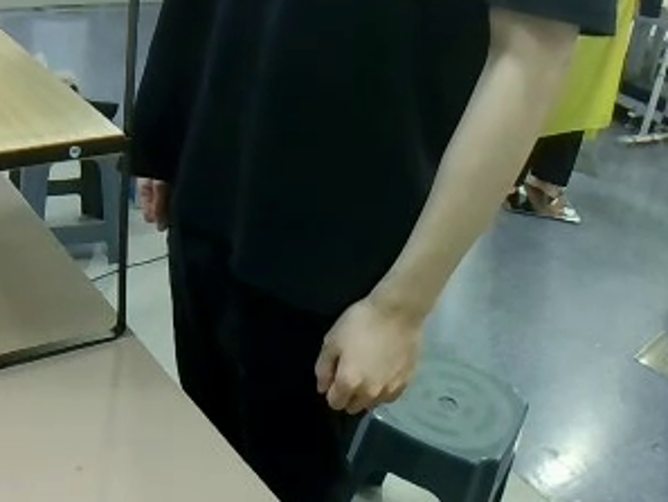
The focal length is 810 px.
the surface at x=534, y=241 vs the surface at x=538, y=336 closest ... The surface at x=538, y=336.
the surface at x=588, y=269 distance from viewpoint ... 2.91 m.
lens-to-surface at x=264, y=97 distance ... 0.67 m.
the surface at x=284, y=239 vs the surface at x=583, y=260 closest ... The surface at x=284, y=239.
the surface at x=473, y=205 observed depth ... 0.61 m.
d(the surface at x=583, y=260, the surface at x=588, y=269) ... 0.08 m.
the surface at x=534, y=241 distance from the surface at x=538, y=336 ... 0.68 m.
